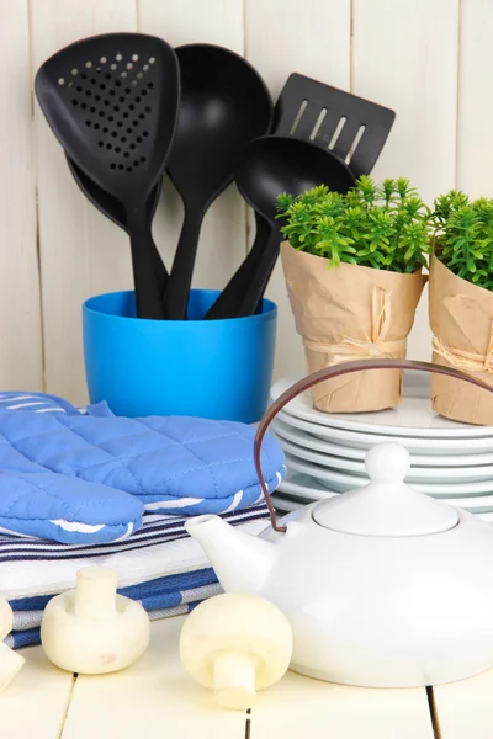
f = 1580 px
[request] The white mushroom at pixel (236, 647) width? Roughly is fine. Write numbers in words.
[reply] six centimetres
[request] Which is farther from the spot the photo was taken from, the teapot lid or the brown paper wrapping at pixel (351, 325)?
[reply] the brown paper wrapping
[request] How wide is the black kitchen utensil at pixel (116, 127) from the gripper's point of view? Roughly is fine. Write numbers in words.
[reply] nine centimetres
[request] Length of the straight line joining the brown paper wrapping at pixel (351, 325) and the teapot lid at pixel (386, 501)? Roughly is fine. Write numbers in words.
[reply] twenty-three centimetres
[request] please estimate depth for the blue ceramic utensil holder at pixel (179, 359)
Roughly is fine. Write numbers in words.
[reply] one hundred eighteen centimetres
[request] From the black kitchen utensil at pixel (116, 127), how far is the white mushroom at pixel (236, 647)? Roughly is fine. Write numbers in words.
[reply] fifty-four centimetres
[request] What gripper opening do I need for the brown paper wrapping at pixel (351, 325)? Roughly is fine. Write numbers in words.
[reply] eleven centimetres
